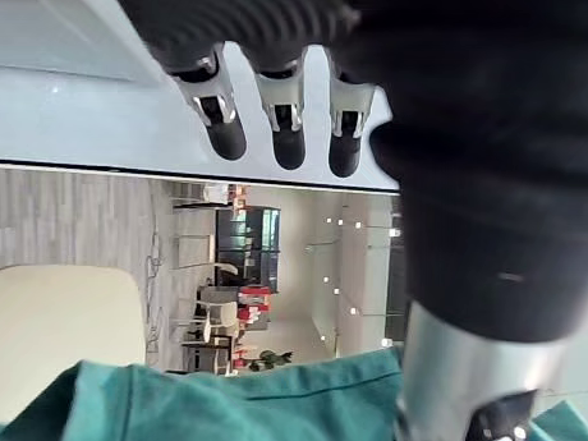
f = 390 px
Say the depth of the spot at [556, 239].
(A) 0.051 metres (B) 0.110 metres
(A)
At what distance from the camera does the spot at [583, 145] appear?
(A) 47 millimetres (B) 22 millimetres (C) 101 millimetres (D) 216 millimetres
(A)
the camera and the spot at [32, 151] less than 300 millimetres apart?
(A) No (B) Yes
(A)
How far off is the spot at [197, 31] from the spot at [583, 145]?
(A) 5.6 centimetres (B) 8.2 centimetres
(B)
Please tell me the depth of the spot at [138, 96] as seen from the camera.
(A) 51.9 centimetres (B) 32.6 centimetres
(A)
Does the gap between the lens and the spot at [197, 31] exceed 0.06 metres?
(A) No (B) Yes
(B)
